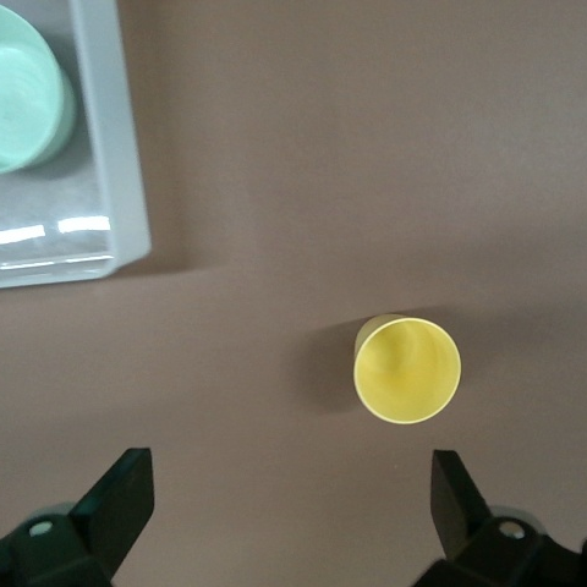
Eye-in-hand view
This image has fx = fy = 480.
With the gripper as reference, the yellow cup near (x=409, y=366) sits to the right.
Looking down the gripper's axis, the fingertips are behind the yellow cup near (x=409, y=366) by 236 millimeters.
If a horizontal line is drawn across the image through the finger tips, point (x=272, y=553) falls below it.
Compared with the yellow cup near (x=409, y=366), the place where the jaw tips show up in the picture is lower.
